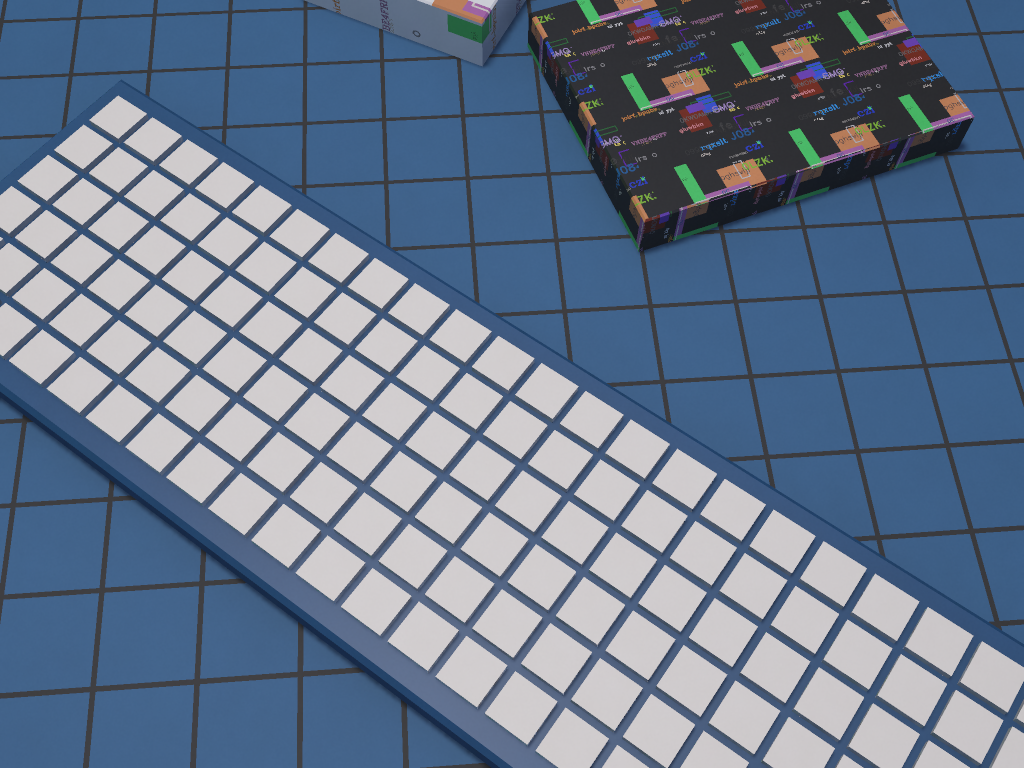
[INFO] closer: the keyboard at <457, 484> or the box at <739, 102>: the keyboard
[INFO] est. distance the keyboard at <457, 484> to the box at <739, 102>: 198 millimeters
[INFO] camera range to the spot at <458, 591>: 379 millimeters
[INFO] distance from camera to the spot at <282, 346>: 423 millimeters
